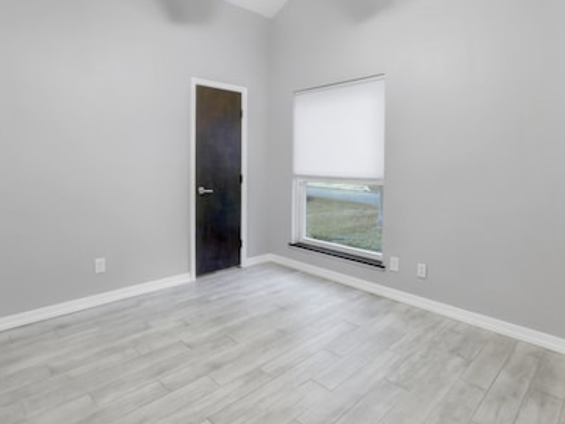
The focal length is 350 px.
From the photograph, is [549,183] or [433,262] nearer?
[549,183]

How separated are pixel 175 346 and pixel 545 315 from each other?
253 centimetres

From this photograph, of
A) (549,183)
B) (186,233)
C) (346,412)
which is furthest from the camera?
(186,233)

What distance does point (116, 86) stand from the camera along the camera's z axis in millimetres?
2927

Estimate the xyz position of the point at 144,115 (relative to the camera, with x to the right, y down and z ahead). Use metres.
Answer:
(-1.29, -0.92, 3.14)

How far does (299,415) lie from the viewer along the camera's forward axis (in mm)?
1834

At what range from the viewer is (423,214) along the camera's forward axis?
3035 millimetres

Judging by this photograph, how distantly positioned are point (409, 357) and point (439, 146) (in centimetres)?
162

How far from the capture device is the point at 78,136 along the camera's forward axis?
2776 mm

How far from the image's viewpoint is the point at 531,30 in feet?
7.65

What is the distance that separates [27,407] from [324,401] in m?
1.52

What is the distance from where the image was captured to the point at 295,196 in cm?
412

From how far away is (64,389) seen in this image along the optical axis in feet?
6.49

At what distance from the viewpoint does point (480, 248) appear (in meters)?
2.77

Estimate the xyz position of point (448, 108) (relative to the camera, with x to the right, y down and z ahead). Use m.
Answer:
(1.32, -0.85, 2.77)

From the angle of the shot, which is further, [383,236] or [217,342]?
[383,236]

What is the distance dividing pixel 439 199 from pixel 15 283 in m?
3.38

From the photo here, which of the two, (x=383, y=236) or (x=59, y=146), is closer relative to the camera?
(x=59, y=146)

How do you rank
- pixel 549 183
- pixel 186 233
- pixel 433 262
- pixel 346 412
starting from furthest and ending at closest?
pixel 186 233 > pixel 433 262 > pixel 549 183 > pixel 346 412

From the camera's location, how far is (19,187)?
2.55 metres

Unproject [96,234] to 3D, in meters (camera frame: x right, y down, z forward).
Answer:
(-1.61, 0.17, 2.99)

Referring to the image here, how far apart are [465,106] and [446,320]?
1.69 meters

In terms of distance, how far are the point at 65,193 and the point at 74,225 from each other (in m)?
0.28
